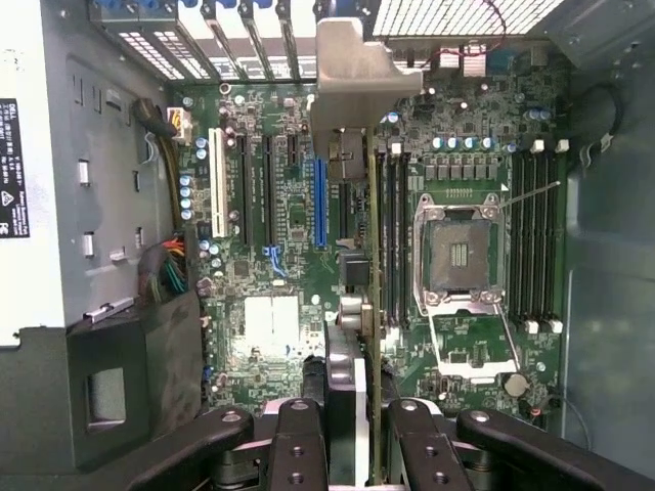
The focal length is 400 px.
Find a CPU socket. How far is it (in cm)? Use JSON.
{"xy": [457, 237], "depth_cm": 33.5}
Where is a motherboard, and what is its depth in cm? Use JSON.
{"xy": [472, 159], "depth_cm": 33.2}
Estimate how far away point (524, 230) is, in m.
0.334
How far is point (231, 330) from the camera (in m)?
0.341
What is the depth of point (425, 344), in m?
0.344
